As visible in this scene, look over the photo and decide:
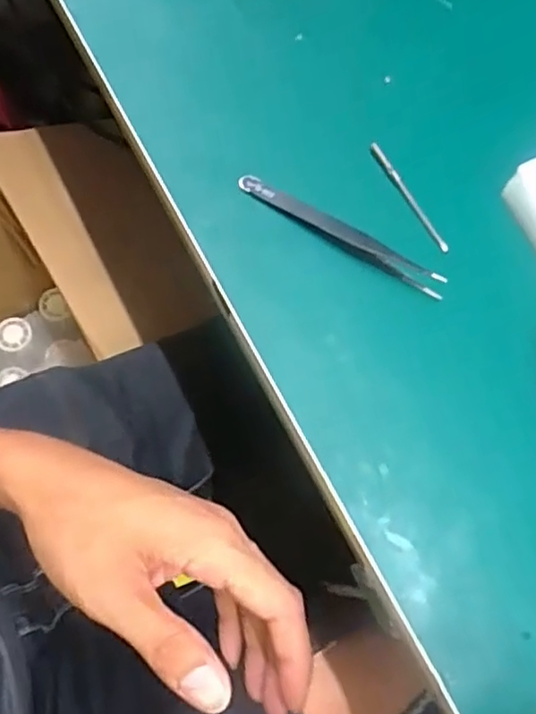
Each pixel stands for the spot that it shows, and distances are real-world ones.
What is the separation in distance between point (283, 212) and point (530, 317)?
0.478ft

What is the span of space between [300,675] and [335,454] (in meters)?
0.101

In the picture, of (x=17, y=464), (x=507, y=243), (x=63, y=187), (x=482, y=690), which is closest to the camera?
(x=482, y=690)

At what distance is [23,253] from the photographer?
1.003 metres

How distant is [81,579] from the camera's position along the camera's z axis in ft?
0.891

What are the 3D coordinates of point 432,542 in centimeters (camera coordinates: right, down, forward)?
(7.7, 8.6, 29.4)

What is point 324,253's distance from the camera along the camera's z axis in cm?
34.9

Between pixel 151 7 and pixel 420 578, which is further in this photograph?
pixel 151 7

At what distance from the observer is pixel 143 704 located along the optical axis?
418mm

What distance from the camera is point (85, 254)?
743 millimetres

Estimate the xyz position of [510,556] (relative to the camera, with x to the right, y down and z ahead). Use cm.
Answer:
(11.3, 9.3, 29.1)

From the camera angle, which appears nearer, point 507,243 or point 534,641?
point 534,641

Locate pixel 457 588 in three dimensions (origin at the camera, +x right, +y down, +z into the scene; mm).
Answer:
(87, 105, 287)

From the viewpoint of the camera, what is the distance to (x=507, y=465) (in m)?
0.306

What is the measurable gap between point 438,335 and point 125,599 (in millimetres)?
198

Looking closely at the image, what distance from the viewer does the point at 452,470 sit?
12.08 inches

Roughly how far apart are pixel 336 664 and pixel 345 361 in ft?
0.844

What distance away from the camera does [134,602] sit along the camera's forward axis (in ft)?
0.876

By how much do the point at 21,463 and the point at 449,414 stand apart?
208mm

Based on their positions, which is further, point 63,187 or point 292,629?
point 63,187

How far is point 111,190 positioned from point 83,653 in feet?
1.699

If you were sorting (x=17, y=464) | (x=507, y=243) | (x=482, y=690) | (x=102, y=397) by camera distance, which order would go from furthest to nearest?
(x=102, y=397), (x=507, y=243), (x=17, y=464), (x=482, y=690)

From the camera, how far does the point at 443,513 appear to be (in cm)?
29.9
